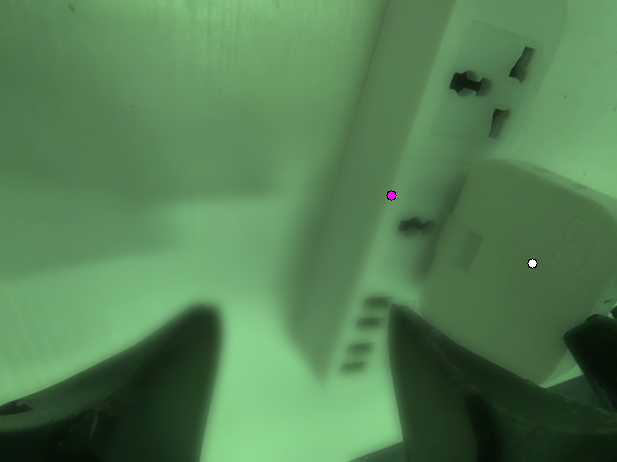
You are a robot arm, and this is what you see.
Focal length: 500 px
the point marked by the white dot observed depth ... 14.5 centimeters
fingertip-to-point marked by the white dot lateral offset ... Right: 6.9 centimeters
